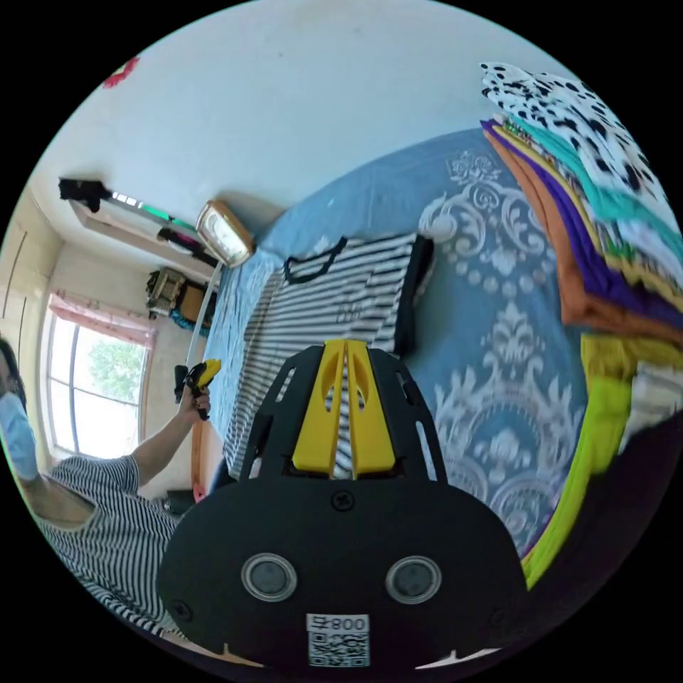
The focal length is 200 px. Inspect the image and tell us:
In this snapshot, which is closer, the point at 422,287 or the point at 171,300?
the point at 422,287

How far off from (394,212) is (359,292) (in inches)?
9.14

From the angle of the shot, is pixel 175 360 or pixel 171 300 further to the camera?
pixel 175 360

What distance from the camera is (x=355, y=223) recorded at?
1.695ft

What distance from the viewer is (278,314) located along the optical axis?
0.680m

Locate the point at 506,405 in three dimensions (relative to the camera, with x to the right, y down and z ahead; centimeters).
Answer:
(22.1, 7.9, 21.2)

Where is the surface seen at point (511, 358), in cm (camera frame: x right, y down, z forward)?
(23.6, 1.6, 22.1)

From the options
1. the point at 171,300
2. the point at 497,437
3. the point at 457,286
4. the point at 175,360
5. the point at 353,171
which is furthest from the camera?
the point at 175,360

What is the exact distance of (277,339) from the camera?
0.645 m

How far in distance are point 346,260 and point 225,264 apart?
1.342m

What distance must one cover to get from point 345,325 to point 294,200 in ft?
2.798

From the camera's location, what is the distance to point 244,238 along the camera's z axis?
1.027 meters

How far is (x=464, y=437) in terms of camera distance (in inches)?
9.41

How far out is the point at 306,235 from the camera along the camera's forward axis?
0.686m

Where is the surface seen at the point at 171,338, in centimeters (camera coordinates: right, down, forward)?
(-332.9, -17.0, 299.9)

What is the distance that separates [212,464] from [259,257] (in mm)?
4005

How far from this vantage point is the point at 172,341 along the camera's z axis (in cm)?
302.6

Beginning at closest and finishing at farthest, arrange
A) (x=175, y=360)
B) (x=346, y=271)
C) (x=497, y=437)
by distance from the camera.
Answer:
(x=497, y=437) < (x=346, y=271) < (x=175, y=360)

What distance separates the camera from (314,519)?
0.133ft

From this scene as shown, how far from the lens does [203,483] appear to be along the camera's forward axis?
3.248 m

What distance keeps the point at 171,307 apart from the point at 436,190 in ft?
10.931

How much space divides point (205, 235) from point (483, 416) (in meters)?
1.803

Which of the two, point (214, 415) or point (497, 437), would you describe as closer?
point (497, 437)
